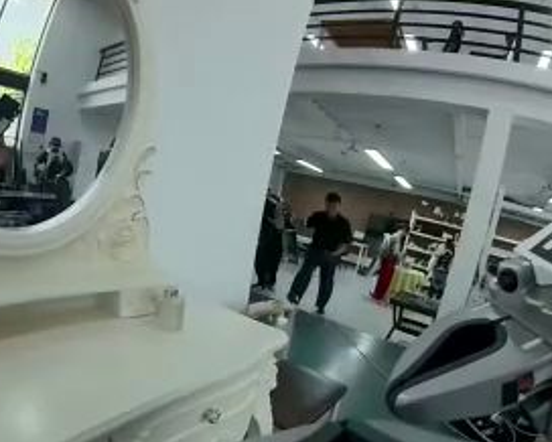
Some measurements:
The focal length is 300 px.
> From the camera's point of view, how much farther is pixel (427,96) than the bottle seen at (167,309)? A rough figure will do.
2.0 m
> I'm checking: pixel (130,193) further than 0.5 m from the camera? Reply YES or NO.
YES
